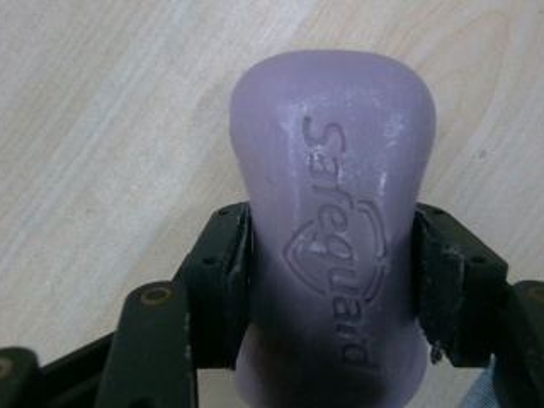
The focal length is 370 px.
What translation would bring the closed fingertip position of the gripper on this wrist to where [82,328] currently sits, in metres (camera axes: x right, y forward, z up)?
(-0.075, 0.003, -0.030)

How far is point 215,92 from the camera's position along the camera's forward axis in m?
0.110

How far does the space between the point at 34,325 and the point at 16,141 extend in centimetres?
5.5

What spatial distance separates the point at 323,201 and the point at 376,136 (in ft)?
0.057

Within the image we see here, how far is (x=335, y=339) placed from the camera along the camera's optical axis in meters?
0.078

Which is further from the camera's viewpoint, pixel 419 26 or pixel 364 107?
pixel 419 26

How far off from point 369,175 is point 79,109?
86 millimetres

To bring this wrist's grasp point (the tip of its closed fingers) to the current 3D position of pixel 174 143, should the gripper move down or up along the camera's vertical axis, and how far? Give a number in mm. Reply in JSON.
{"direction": "up", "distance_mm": 25}

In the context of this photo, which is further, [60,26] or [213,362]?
[60,26]

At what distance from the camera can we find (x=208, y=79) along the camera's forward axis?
4.34 inches

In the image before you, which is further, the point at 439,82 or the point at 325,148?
the point at 439,82

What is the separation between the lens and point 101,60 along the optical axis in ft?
0.361

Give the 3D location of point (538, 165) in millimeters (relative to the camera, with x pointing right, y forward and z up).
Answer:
(85, 111, 12)

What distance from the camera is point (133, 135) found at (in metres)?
0.111

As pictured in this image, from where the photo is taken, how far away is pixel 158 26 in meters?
0.109

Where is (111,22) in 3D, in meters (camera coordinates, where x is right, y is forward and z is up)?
(-0.046, 0.109, 0.052)

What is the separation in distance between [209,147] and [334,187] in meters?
0.048

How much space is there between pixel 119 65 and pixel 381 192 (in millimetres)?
84

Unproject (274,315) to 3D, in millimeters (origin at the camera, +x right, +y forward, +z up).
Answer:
(1, 82, -25)

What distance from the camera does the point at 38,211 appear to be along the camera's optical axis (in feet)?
0.370

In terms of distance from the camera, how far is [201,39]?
10.9 cm

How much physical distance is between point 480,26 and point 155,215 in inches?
4.51

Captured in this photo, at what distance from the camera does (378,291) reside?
0.078 m

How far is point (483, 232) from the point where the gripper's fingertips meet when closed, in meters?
0.050

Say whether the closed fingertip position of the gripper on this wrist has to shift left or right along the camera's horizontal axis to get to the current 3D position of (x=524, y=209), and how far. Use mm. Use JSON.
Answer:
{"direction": "right", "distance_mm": 63}
